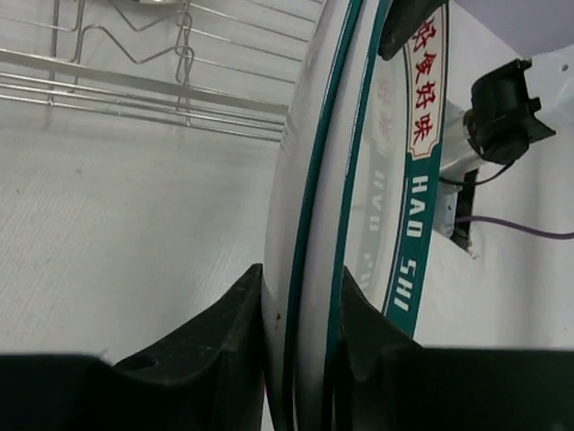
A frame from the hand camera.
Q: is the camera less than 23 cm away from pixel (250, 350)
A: yes
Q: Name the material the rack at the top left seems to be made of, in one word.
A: Metal
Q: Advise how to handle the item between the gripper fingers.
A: Hold it firmly but gently by the rim, and set it down slowly so it doesn't chip or slip.
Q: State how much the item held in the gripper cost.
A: Can't tell from the photo.
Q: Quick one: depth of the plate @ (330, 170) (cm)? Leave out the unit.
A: 9.9
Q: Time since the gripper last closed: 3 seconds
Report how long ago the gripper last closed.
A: The gripper last closed 3 seconds ago.
